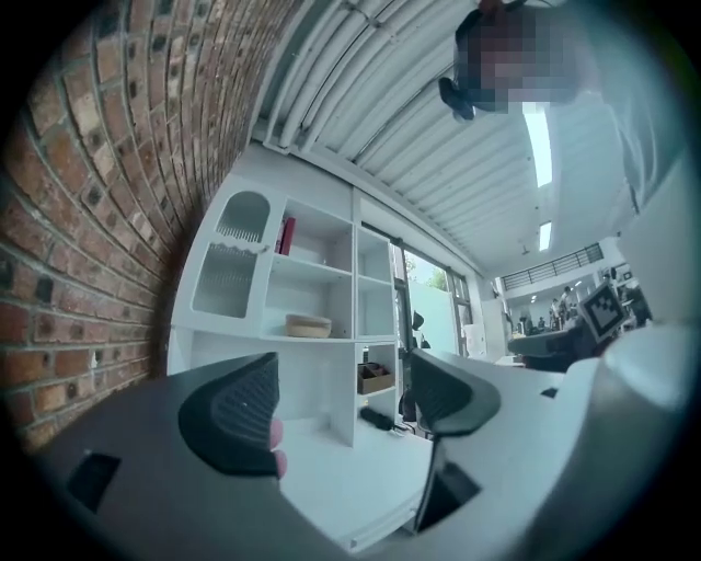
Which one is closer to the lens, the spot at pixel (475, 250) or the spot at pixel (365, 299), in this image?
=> spot at pixel (365, 299)
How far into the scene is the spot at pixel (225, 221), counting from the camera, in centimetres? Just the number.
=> 53.7
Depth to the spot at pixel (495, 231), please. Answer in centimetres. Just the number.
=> 234.4
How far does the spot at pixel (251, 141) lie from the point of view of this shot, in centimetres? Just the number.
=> 102.6
